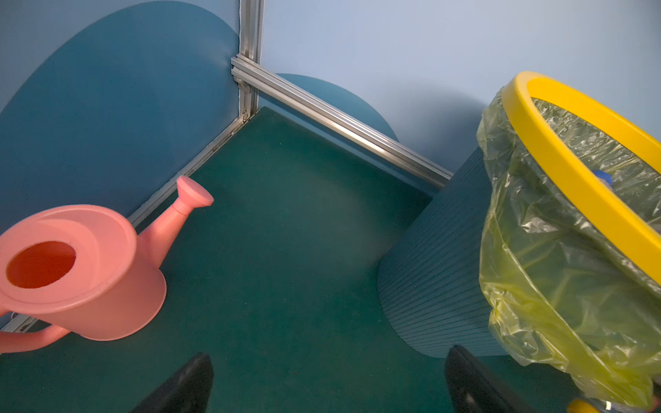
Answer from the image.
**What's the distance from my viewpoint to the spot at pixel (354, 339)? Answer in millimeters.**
350 mm

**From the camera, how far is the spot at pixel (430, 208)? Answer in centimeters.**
31.0 cm

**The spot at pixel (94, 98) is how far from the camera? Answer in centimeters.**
25.8 cm

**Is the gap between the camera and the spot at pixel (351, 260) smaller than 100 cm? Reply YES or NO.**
YES

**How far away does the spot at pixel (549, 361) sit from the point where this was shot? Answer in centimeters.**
19.1 cm

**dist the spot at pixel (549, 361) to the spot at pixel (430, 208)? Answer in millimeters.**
178 mm

